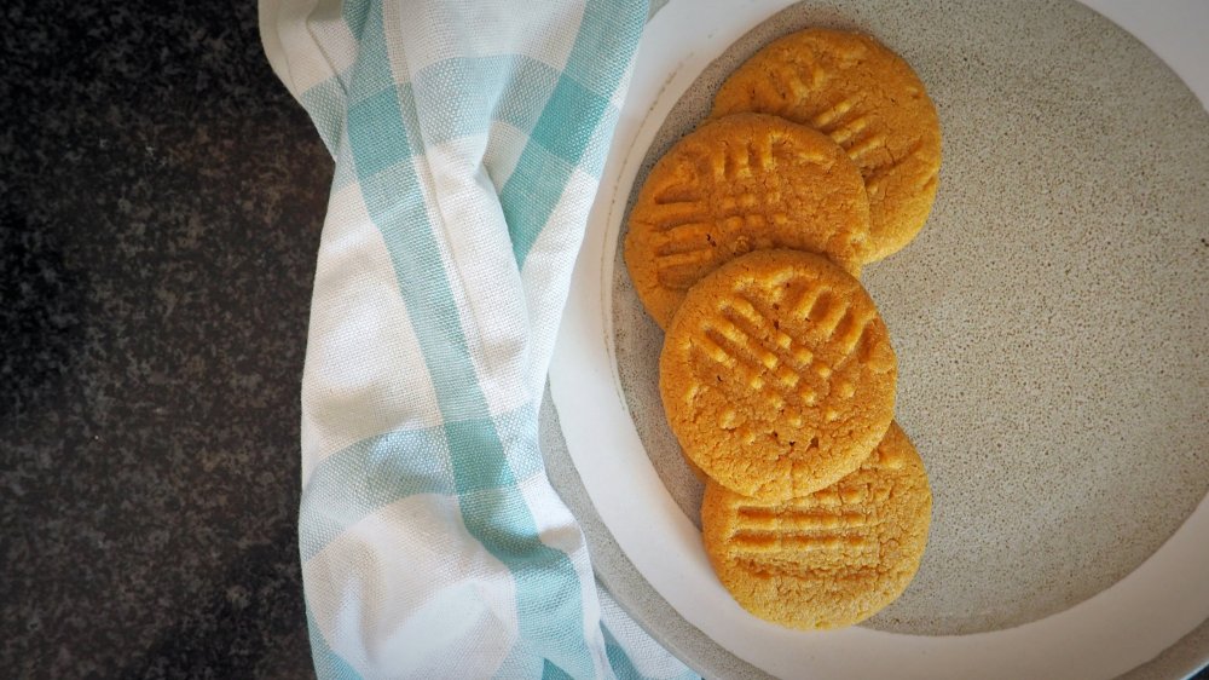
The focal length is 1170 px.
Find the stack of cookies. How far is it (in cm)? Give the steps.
Pixel: (794, 324)
Edge pixels: (790, 39), (799, 624)
Size in pixels = √((799 - 790)² + (624 - 39)²) = 585 px
Actual size ≈ 15.4 cm
Distance from the camera = focal length × actual size / size in pixels = 1170 × 15.4 / 585 = 30.8 cm
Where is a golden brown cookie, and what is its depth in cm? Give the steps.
Pixel: (777, 374)
Edge pixels: (773, 500), (782, 251)
Size in pixels = √((782 - 773)² + (500 - 251)²) = 249 px
Actual size ≈ 6.5 cm
Distance from the camera = focal length × actual size / size in pixels = 1170 × 6.5 / 249 = 30.5 cm
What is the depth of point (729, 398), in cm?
30.5
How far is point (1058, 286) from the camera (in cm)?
32.3
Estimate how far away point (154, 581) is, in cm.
33.5
